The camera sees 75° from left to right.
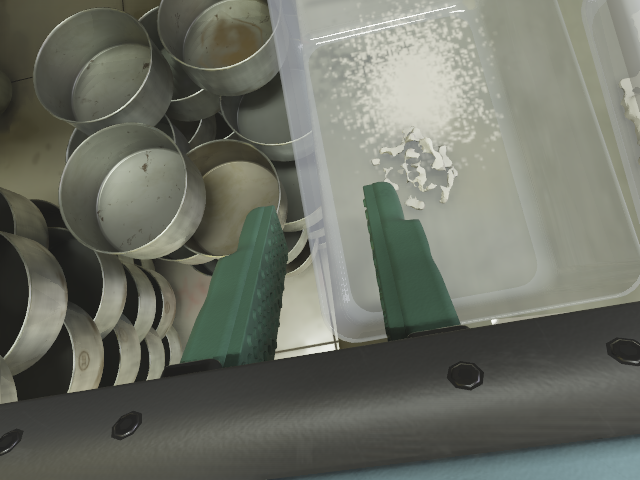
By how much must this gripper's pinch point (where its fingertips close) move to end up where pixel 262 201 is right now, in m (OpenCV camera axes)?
(-0.084, -0.048, 0.451)

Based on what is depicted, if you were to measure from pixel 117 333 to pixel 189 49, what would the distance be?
422 millimetres

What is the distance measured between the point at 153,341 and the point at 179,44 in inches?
19.92

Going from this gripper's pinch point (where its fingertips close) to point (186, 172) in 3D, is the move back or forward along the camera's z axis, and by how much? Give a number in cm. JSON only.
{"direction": "forward", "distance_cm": 32.5}

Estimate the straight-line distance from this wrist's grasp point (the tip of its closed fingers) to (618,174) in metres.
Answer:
0.15

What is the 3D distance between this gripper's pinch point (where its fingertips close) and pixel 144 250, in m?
0.39

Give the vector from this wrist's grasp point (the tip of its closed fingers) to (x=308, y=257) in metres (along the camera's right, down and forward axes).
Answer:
(-0.023, 0.041, 0.637)

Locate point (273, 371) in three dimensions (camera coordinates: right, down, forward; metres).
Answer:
(-0.007, 0.021, 0.066)

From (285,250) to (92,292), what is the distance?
591mm

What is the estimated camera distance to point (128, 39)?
0.59 meters

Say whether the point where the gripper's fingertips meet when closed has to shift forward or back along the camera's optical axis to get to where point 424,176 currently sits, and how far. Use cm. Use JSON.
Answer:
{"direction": "forward", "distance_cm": 5.2}

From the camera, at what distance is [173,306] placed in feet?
2.83

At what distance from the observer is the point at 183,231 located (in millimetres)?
505

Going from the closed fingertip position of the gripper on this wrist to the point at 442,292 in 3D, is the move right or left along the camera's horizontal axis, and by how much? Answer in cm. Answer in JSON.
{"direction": "right", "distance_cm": 2.5}

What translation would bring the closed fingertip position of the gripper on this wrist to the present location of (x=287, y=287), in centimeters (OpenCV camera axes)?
(-7.3, 11.2, 76.9)

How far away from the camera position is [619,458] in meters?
0.04

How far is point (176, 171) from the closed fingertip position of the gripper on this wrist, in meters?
0.45

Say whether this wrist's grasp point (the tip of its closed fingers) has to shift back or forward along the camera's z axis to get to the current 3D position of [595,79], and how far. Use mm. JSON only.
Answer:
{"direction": "forward", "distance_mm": 62}

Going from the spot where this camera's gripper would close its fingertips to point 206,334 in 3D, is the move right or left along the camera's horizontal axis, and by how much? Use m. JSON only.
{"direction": "left", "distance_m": 0.028}

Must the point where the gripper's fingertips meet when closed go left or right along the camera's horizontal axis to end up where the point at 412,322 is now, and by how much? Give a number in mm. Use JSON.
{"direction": "right", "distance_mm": 17}
